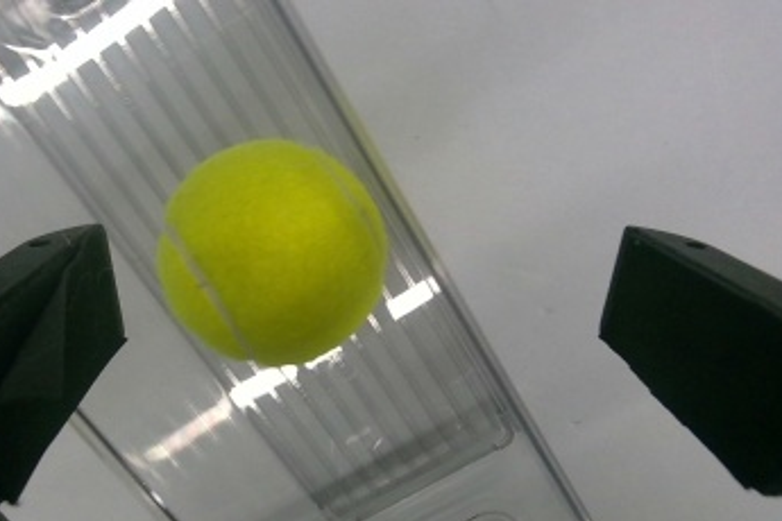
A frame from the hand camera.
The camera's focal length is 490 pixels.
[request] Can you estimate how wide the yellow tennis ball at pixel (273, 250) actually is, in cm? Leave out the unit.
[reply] 5.8
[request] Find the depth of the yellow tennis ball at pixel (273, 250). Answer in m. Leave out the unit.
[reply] 0.117
